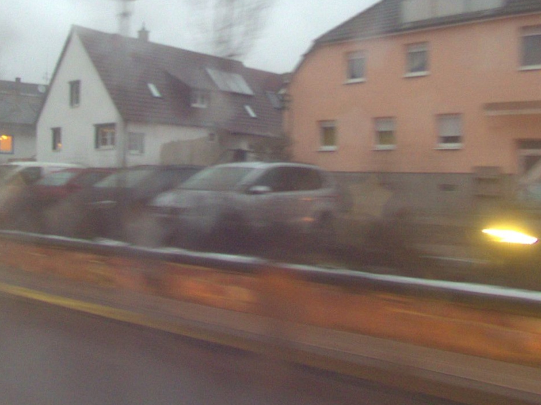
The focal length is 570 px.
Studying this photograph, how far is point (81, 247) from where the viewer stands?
297 inches

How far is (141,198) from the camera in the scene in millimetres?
8385

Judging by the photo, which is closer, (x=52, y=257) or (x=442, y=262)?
(x=442, y=262)

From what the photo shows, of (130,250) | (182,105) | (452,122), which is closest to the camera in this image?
(130,250)

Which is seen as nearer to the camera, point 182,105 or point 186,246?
point 186,246

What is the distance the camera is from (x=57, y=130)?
31.1 m

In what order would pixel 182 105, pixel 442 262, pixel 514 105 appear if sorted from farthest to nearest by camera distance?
pixel 182 105, pixel 514 105, pixel 442 262

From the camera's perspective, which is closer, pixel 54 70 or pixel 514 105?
pixel 514 105

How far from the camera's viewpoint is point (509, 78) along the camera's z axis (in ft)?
66.3

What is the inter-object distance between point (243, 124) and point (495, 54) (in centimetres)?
1774

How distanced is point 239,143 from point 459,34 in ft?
50.4

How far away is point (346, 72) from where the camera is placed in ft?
77.2

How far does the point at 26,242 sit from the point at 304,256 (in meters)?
4.48

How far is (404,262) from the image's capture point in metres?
5.60

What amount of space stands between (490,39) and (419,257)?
1702 cm

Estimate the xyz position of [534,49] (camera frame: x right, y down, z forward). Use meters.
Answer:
(8.56, -4.95, 20.20)

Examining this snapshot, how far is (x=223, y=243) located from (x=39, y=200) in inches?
149

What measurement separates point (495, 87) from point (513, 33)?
1.81 m

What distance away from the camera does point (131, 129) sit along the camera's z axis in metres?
28.1

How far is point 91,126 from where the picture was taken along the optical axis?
95.1 feet

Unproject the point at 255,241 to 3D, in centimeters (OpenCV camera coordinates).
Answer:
(-20, 45, 694)

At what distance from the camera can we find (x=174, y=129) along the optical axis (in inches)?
1179

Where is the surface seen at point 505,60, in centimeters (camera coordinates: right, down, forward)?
(768, -464, 2026)
